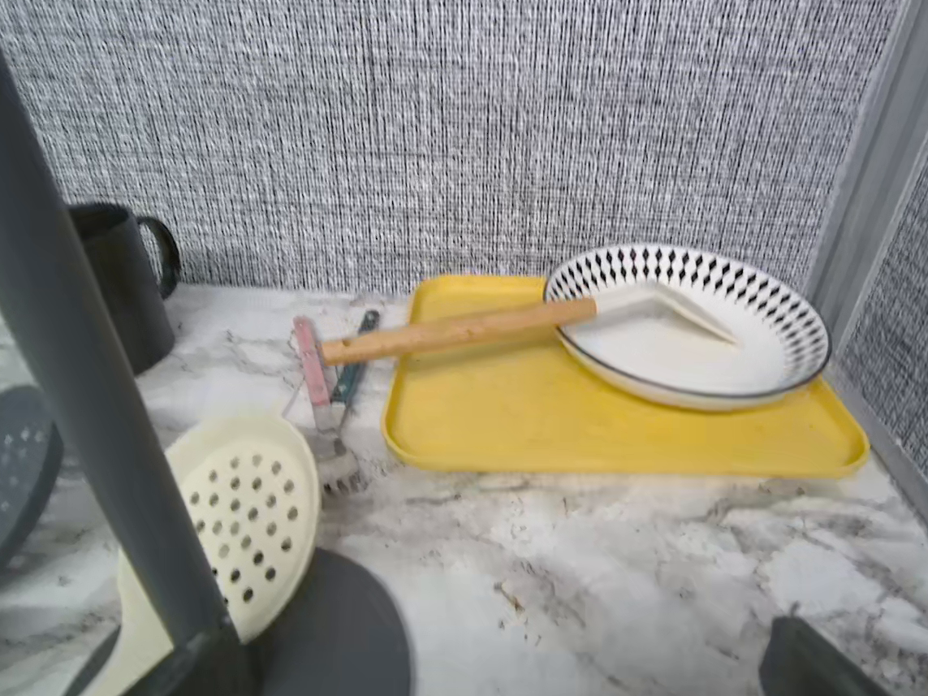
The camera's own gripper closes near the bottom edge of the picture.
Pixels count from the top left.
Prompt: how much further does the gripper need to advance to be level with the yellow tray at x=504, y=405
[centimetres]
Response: 25.5

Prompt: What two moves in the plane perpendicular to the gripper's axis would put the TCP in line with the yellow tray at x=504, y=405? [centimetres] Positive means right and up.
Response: [-0.3, -11.3]

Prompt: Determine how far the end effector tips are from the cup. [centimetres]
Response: 39.2

